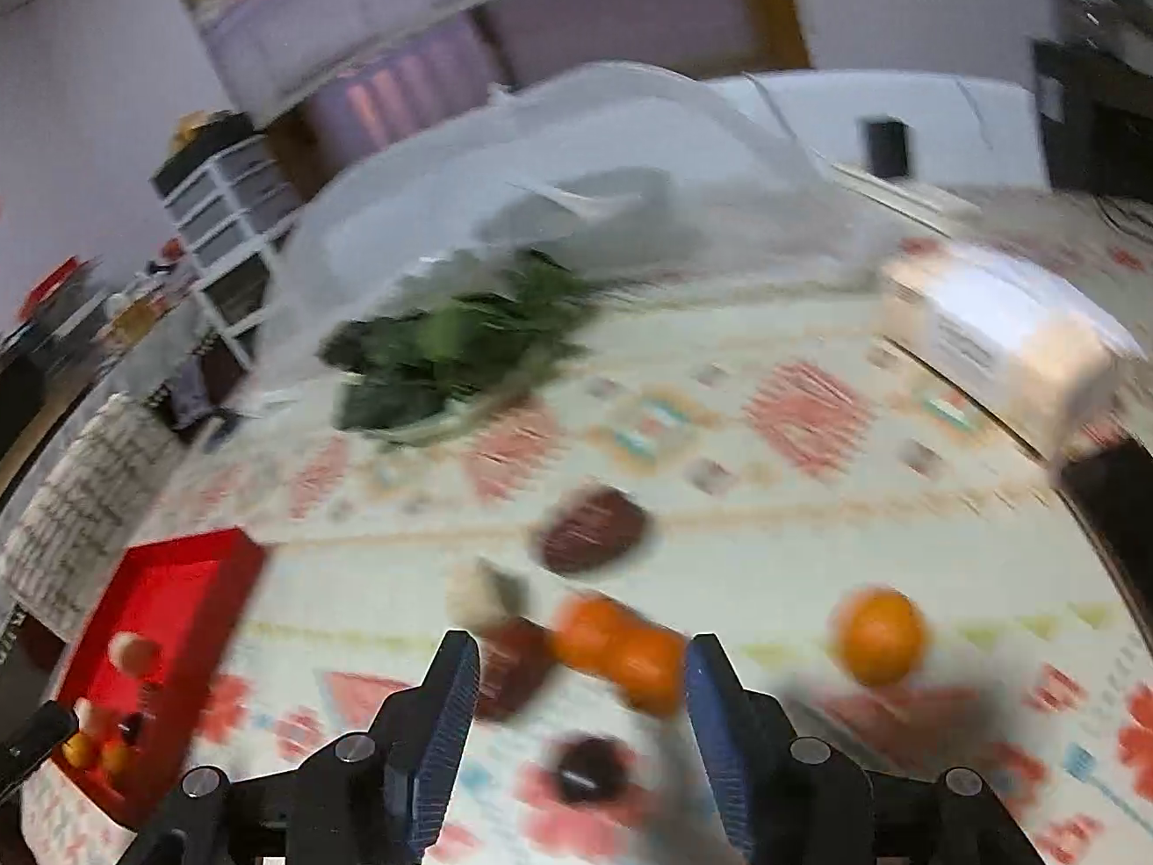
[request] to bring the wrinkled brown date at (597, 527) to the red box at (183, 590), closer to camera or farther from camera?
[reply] farther
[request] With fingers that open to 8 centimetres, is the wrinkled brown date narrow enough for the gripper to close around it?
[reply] yes
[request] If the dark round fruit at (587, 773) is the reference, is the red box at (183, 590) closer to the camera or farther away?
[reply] farther
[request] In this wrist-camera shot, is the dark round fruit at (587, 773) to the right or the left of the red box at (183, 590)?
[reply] right
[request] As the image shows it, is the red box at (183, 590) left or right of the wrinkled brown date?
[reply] left
